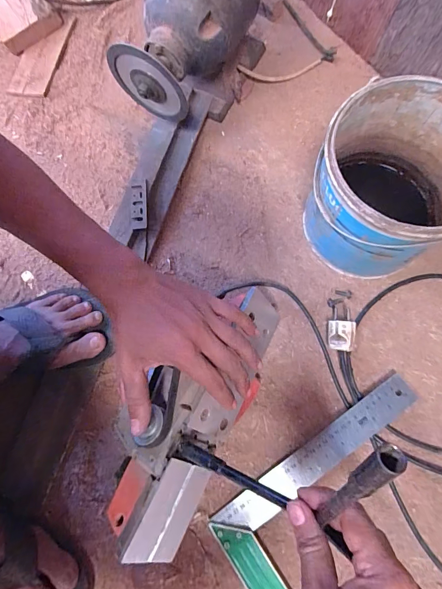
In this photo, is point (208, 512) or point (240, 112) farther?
point (240, 112)

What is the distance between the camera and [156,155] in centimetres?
55.0

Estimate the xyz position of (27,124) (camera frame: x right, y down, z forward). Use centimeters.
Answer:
(-34.1, -30.2, 61.0)

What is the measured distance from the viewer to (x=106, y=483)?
0.483 metres

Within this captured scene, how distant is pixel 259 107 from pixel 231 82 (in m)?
0.063

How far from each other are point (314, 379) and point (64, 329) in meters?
0.339

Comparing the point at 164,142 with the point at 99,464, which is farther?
the point at 164,142

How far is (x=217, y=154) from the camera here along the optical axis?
1.856ft

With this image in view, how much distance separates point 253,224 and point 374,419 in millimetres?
313

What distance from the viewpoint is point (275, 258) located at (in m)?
0.526

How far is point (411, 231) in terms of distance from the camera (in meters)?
0.328

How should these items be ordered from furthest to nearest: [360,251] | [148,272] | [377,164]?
[377,164], [360,251], [148,272]

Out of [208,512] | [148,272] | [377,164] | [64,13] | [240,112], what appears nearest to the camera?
[148,272]

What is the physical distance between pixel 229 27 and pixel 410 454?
0.613 m

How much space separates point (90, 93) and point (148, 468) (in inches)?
24.16

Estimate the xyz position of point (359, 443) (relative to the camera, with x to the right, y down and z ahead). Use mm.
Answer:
(174, 185, 455)

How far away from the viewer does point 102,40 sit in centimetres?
64.1

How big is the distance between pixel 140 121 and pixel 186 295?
0.409m

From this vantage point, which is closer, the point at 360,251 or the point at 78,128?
the point at 360,251

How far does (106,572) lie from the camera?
465 mm

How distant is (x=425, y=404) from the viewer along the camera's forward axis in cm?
47.6

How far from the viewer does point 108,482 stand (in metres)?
0.483

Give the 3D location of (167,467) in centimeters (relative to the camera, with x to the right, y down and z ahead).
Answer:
(-5.1, 16.4, 35.5)
